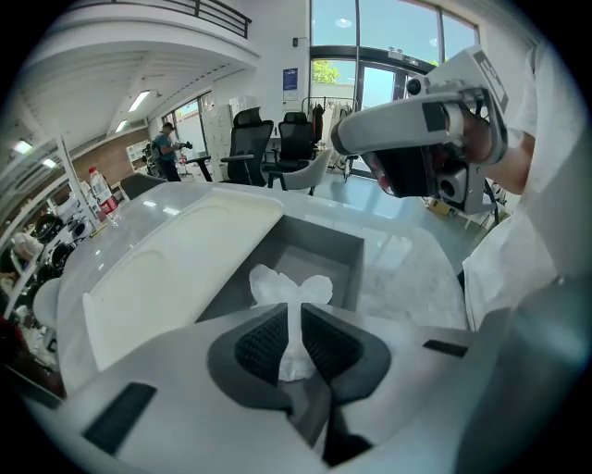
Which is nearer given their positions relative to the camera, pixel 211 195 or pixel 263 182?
pixel 211 195

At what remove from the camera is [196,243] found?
0.420 feet

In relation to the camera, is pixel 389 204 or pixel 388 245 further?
pixel 389 204

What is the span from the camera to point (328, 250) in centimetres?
19.0

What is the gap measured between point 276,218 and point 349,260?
0.113 meters

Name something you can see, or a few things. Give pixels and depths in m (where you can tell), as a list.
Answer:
- open grey box (318,259): 0.198 m
- white crumpled paper (289,285)

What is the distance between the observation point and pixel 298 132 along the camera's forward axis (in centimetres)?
179.5

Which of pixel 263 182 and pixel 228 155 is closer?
pixel 263 182

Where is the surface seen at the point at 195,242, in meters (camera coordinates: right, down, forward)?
(-0.106, 0.006, 0.129)

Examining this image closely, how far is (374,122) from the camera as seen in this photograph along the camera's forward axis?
0.069 m

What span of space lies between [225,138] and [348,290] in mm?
3668

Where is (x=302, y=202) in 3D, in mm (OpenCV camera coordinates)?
(16, -87, 347)

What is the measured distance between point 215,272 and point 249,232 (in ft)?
0.178

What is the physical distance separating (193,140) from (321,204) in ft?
16.399

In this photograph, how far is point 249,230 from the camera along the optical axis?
14.7 cm

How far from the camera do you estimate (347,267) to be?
187 millimetres

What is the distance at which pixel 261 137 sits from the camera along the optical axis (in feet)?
3.378

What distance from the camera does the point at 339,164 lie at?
2.593 m
